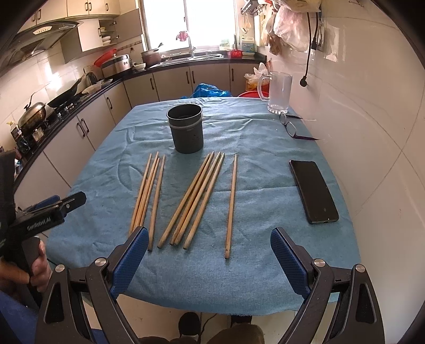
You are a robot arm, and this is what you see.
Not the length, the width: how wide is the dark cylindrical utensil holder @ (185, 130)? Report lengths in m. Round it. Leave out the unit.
0.07
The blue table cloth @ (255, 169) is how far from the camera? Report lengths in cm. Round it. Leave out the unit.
34
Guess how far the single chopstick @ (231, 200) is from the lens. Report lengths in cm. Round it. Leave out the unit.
29
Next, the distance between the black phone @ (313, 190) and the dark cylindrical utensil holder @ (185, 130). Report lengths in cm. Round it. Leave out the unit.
30
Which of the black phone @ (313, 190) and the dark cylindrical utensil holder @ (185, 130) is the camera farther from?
dark cylindrical utensil holder
